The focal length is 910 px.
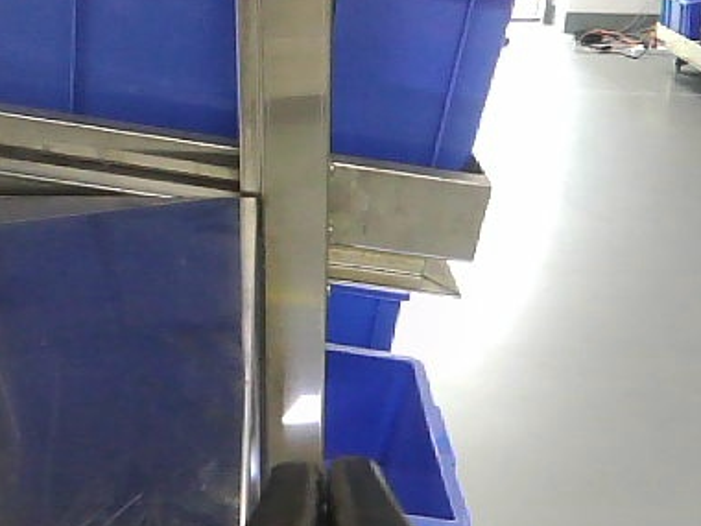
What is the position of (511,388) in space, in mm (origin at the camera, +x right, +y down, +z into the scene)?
(350, 273, 1986)

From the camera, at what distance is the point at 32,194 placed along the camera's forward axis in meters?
0.674

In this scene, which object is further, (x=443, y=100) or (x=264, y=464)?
(x=443, y=100)

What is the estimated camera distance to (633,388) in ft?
6.550

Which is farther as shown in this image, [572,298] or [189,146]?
[572,298]

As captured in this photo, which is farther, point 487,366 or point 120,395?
point 487,366

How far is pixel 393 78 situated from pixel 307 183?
0.452ft

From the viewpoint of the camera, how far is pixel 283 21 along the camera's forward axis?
611mm

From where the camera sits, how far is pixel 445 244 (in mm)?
753

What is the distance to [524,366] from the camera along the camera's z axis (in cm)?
206.7

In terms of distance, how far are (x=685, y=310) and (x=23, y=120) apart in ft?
6.516

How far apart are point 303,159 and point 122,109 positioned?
174 millimetres

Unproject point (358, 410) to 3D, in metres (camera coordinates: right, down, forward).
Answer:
(0.012, 0.211, 1.299)

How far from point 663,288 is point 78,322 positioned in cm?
217.7

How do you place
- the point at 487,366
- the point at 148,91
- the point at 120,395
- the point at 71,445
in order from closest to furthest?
the point at 71,445
the point at 120,395
the point at 148,91
the point at 487,366

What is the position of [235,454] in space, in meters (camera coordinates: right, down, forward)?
(-0.048, 0.081, 0.379)

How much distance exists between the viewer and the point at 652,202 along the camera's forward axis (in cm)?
298.8

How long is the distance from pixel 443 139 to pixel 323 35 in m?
0.182

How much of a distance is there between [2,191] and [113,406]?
320 mm

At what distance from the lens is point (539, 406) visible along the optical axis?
1.922 metres

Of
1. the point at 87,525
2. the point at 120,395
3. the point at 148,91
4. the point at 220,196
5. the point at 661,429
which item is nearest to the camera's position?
the point at 87,525

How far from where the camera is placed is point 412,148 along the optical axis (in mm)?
764

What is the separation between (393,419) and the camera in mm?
1298
